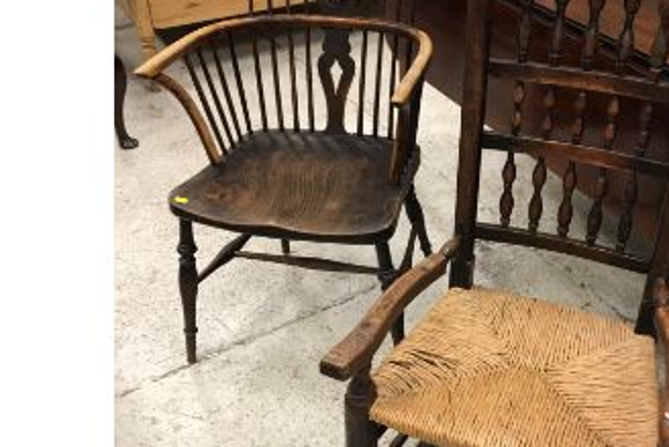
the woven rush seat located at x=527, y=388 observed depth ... 1.63 metres
